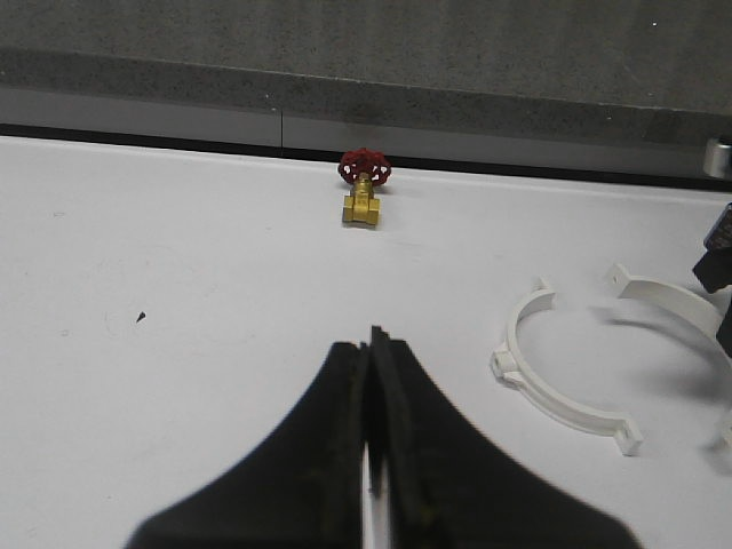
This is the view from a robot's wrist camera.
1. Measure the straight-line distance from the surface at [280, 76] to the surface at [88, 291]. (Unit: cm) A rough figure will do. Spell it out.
Twenty-six centimetres
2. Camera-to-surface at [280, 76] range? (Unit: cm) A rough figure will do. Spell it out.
Fifty-three centimetres
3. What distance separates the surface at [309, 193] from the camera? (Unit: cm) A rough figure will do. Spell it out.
Fifty-six centimetres
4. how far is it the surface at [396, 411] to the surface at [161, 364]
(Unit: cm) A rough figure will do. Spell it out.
Thirty-four centimetres
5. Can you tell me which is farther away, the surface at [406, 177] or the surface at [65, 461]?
The surface at [406, 177]
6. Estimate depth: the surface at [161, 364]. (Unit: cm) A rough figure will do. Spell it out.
Thirty-nine centimetres
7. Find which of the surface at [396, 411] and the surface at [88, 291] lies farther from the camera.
The surface at [88, 291]
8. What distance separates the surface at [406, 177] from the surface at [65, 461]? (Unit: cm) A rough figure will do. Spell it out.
Forty centimetres
